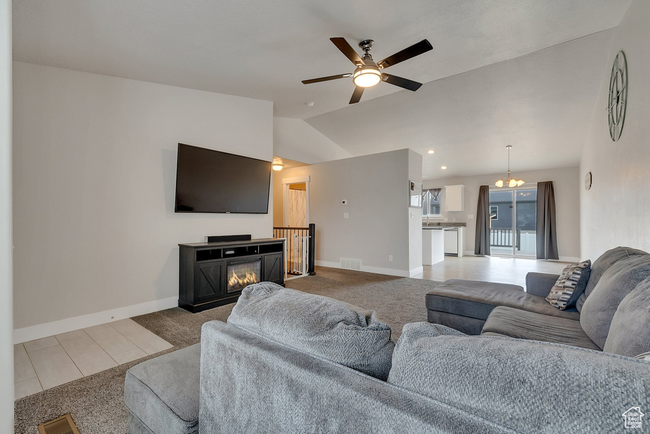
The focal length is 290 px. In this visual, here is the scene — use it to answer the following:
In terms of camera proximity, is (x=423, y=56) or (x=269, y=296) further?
(x=423, y=56)

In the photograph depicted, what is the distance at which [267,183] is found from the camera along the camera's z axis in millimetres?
4543

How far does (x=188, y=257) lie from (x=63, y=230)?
1151mm

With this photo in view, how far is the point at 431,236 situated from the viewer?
22.1ft

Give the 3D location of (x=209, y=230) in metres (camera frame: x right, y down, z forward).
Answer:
(-1.55, 0.18, 3.93)

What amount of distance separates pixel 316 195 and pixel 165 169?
3631mm

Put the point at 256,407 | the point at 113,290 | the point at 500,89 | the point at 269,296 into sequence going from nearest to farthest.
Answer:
the point at 256,407, the point at 269,296, the point at 113,290, the point at 500,89

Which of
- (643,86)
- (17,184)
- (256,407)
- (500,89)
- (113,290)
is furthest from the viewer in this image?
(500,89)

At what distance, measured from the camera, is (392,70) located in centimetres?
383

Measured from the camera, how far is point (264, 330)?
2.76 feet

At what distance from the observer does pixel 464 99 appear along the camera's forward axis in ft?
16.1

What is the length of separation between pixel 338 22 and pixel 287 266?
15.9 feet

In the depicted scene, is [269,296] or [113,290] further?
[113,290]

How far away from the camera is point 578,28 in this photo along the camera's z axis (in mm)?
2959

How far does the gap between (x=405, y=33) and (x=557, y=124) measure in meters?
4.22

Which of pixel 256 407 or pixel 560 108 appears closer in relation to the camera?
pixel 256 407

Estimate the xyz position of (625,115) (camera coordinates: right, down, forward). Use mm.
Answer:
(2584, -876, 2508)

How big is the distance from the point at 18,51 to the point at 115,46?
75cm

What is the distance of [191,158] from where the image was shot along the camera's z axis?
356 cm

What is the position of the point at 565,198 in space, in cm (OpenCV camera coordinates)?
(616, -48, 746)

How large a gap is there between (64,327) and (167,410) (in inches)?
106

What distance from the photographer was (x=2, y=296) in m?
1.01

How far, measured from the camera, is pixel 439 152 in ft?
23.6
